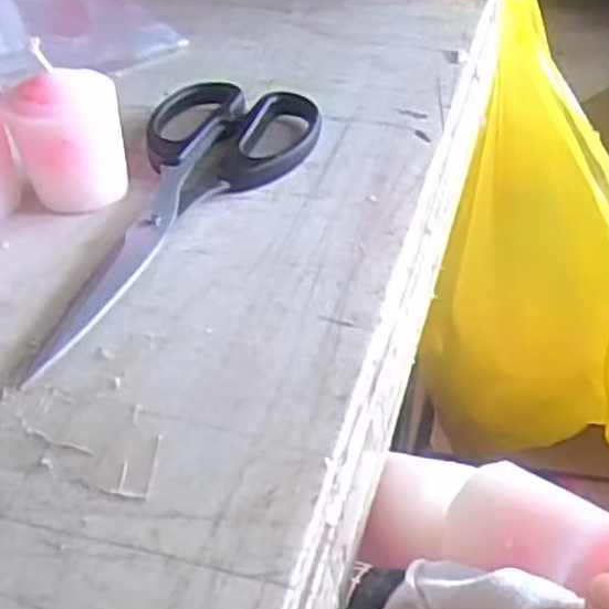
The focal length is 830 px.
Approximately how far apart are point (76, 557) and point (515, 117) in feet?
1.306

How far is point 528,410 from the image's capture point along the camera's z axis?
0.611 m

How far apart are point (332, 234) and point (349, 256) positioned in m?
0.014

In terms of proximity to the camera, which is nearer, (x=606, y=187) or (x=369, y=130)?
(x=369, y=130)

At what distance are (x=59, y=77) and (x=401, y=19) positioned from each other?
206mm

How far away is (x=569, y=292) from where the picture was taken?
57.1cm

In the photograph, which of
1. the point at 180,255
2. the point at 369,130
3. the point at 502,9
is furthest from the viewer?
the point at 502,9

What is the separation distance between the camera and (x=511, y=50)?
47.4 cm

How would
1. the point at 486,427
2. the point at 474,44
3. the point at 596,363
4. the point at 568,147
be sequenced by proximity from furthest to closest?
the point at 486,427, the point at 596,363, the point at 568,147, the point at 474,44

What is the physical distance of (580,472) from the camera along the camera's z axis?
840mm

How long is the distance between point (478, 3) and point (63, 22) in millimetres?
227

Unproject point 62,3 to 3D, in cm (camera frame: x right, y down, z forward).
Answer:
(-14.0, -17.4, 49.0)

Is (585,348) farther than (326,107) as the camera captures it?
Yes

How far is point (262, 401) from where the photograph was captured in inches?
9.36

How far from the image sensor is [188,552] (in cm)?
20.3

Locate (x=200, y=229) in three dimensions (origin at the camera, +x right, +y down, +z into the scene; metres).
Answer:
(-0.037, -0.027, 0.299)

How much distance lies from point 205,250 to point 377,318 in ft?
0.223

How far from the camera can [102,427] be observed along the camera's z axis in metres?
0.233

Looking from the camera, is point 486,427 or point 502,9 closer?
point 502,9

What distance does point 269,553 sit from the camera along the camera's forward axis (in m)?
0.203

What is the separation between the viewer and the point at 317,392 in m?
0.241

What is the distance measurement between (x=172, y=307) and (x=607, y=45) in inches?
79.01

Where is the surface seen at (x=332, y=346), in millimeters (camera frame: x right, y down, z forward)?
(9, 13, 255)
